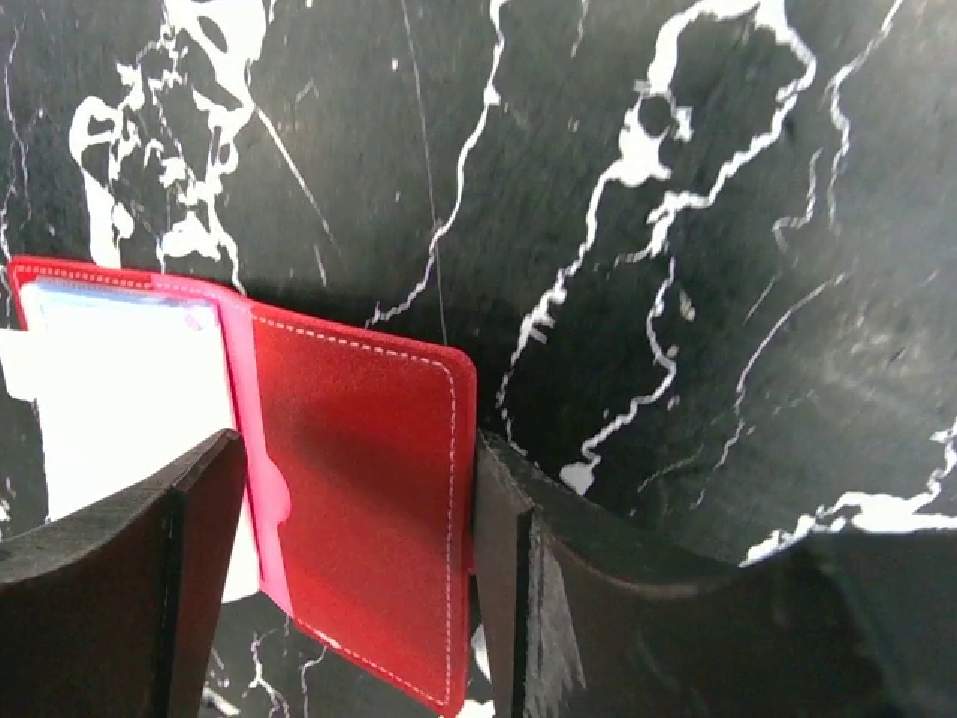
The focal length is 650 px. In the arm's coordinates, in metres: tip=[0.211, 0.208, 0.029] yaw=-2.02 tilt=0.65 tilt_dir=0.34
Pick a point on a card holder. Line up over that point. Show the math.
Card holder: pixel (355, 397)
Where the gripper would land: (353, 440)
Gap right in the image ≈ 0.000 m
Gap up in the image ≈ 0.011 m
Image right, in the arm's axes = (cos(yaw), sin(yaw)) = (cos(-2.02), sin(-2.02)) = (-0.434, -0.901)
Image up, in the arm's axes = (-sin(yaw), cos(yaw)) = (0.901, -0.434)
Move = gap right × image right + gap up × image up = 0.000 × (-0.434, -0.901) + 0.011 × (0.901, -0.434) = (0.010, -0.005) m
Target = tip + move = (0.211, 0.208) + (0.010, -0.005) = (0.221, 0.203) m
Distance to move = √(0.010² + (-0.005)²) = 0.011 m
Lined up already (within 0.02 m)? 0.011 < 0.02, so yes
